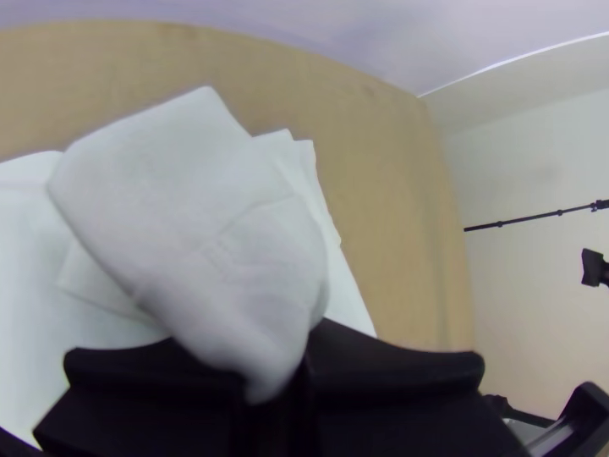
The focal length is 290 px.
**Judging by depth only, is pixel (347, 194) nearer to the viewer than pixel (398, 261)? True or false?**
true

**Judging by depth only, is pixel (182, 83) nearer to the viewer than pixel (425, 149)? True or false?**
true

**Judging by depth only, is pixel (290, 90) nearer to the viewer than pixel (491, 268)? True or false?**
true

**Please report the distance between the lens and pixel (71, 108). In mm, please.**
146 millimetres

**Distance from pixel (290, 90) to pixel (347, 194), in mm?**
135 millimetres

